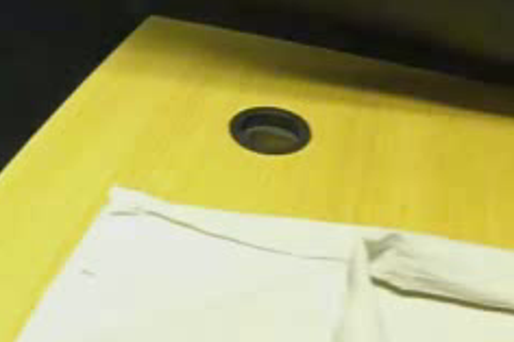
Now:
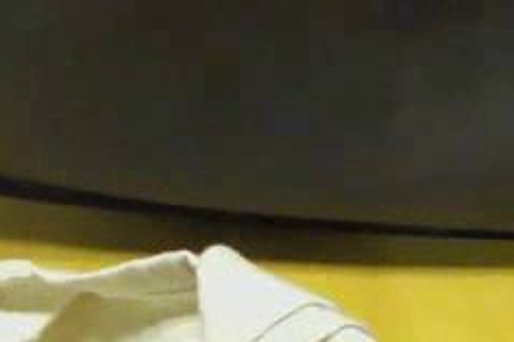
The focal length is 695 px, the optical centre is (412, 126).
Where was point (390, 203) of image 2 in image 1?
out of view
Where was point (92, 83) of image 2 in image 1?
out of view
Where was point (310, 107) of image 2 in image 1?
out of view
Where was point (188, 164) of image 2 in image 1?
out of view
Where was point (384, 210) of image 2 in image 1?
out of view
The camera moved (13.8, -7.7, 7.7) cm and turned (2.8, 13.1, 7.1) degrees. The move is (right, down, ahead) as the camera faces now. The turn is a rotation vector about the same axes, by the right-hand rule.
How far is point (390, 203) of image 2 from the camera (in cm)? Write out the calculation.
Same point in image 1: out of view, so can't triangulate
Depth by eye ≈ 45.9 cm
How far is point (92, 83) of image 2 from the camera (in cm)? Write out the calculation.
Same point in image 1: out of view, so can't triangulate
Depth by eye ≈ 35.1 cm
